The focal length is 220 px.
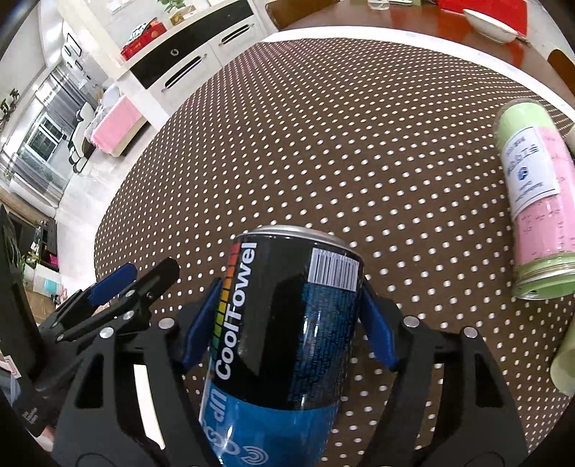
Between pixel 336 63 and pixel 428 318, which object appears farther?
pixel 336 63

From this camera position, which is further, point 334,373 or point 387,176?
point 387,176

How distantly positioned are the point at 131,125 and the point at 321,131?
2.524 metres

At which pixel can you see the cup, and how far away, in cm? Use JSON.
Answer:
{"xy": [287, 323], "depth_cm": 7.1}

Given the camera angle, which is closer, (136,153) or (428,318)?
(428,318)

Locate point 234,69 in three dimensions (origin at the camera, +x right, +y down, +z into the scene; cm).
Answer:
(-8.8, -25.5, 28.9)

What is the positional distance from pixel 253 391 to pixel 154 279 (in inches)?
4.23

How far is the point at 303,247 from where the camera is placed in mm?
81

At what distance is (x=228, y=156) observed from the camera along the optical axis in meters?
0.191

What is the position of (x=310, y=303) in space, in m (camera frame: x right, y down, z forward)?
(0.008, 0.027, 0.074)

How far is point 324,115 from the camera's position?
17.5 cm

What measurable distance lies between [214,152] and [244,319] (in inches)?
6.88

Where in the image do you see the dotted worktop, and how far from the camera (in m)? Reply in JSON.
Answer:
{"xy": [323, 125], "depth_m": 0.170}

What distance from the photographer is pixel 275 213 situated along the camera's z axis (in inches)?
5.92

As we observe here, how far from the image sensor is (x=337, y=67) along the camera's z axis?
8.16 inches

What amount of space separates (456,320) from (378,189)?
9.4 cm

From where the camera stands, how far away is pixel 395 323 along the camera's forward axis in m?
0.073

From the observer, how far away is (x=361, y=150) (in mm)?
149

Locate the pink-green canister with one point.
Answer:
(532,201)

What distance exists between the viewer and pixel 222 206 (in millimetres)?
168
